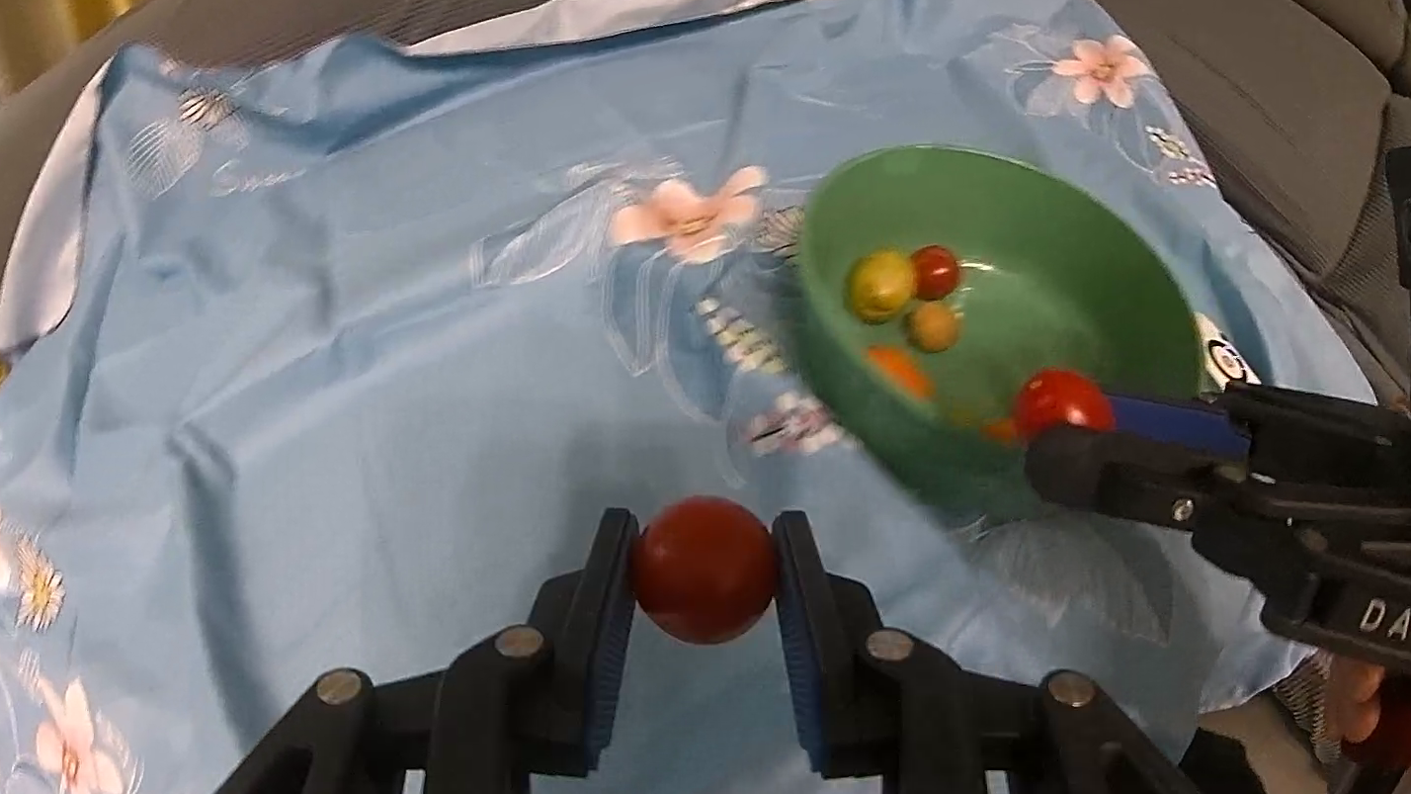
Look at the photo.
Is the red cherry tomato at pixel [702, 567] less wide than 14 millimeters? No
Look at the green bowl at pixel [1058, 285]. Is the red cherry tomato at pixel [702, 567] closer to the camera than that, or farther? Closer
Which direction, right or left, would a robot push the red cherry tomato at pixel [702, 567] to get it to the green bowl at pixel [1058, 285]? Right
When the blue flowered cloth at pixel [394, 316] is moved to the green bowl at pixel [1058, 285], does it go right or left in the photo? Right
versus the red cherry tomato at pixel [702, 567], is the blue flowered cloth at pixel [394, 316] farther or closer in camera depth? Farther
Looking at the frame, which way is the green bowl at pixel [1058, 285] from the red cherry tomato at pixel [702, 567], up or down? Up
